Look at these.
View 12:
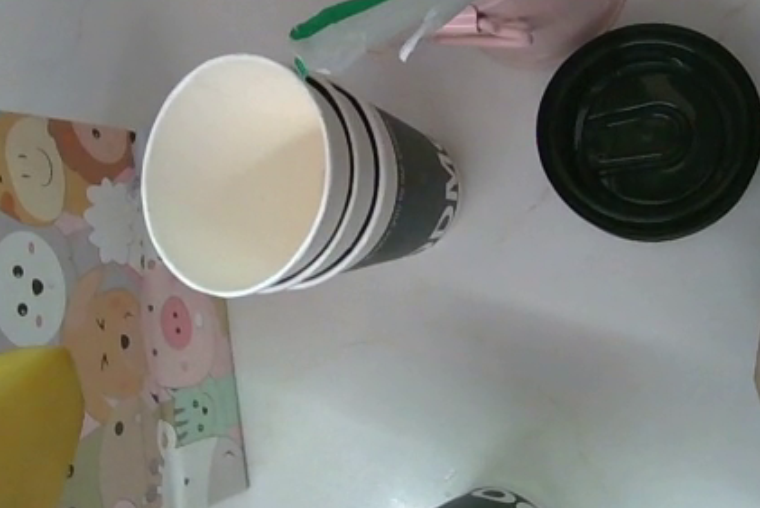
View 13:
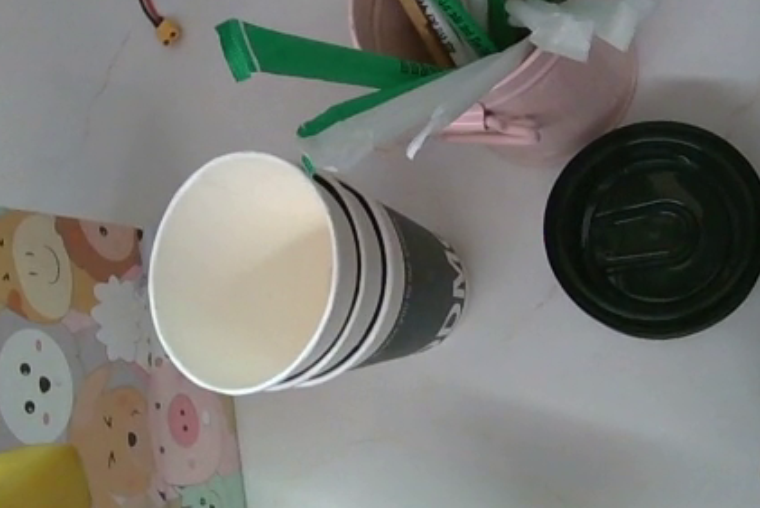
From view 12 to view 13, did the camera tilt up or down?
up

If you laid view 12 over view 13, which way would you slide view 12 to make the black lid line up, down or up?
down

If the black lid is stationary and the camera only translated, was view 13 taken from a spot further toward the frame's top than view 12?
yes

